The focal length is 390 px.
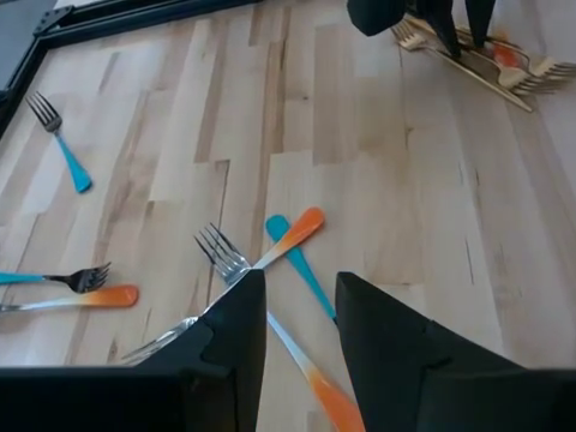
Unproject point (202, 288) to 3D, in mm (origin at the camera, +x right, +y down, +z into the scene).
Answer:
(-76, 64, 339)

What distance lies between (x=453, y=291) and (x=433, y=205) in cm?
7.5

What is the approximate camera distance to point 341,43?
0.463 m

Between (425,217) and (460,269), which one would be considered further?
(425,217)

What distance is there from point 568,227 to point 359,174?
0.164 metres

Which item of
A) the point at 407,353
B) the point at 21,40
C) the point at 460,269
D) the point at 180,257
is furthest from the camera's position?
the point at 21,40

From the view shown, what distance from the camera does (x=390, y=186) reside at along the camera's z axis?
1.151 feet

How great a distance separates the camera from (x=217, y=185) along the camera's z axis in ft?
1.298

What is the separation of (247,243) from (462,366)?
301 millimetres

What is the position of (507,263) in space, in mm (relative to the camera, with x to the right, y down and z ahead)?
(162, 35, 296)

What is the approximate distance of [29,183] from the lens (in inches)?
18.27

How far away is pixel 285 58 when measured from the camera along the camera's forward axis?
474 millimetres

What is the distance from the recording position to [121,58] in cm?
55.8

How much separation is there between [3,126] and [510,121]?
0.633 m

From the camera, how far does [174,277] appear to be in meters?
0.351

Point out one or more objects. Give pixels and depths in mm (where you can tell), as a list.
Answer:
- orange-handled fork (238,270)
- tines (221,251): 354 mm
- orange handle (329,396): 273 mm

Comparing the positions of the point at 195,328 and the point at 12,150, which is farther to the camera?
the point at 12,150

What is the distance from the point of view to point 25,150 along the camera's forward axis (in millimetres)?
497
